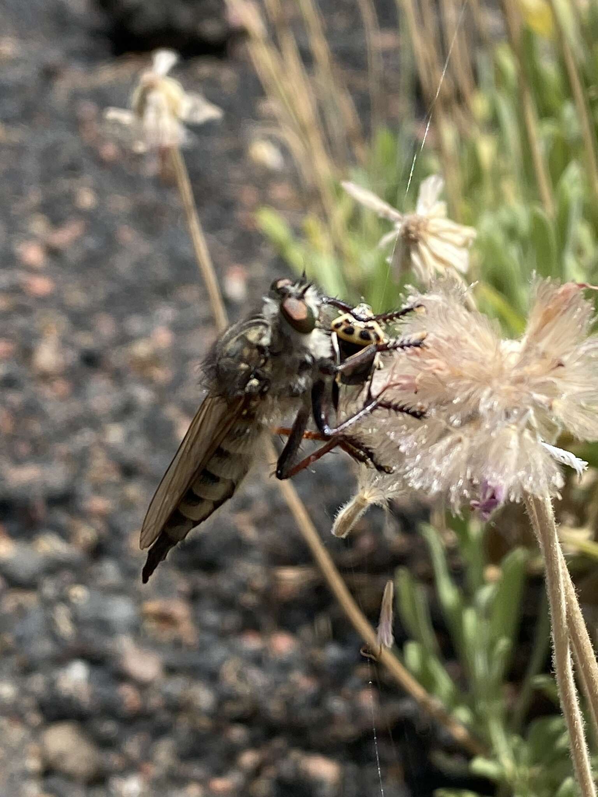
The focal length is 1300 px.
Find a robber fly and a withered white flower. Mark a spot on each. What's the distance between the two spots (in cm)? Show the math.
Robber fly: pixel (257, 402), depth ≈ 10.5 cm
Withered white flower: pixel (422, 232), depth ≈ 10.7 cm
Gap across the image ≈ 2.0 cm
Depth gap = 10.7 - 10.5 = 0.2 cm
Straight-line distance = √(gap across the image² + depth gap²) = √(2.0² + 0.2²) = 2.0 cm
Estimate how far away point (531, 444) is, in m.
0.084
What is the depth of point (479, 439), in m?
0.084
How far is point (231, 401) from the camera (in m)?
0.105
